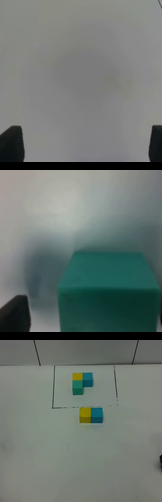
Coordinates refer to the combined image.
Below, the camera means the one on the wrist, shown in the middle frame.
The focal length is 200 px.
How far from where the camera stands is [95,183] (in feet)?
0.357

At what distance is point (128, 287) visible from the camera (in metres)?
0.085

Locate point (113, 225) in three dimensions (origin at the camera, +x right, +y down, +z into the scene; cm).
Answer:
(1.8, -1.4, 11.4)

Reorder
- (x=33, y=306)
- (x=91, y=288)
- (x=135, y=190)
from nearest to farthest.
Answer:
(x=91, y=288)
(x=135, y=190)
(x=33, y=306)

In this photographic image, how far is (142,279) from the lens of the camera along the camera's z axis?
91 mm

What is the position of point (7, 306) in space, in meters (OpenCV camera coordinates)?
(-0.036, 0.027, 0.102)

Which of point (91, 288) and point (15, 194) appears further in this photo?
point (15, 194)

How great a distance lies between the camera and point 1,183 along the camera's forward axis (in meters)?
0.117

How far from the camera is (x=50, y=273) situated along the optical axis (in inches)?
5.09

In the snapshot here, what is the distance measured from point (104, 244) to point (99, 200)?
0.025 meters

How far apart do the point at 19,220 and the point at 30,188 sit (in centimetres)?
2.0

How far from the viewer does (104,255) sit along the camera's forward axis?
0.384 ft

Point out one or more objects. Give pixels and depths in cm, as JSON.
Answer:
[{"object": "teal-green cube", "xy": [108, 288], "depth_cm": 8.5}]

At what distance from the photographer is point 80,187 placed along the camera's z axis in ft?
0.363

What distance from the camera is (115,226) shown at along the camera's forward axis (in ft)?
0.374

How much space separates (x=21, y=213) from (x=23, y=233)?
1.2cm

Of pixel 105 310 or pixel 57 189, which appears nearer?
pixel 105 310

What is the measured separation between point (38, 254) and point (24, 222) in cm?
2.1
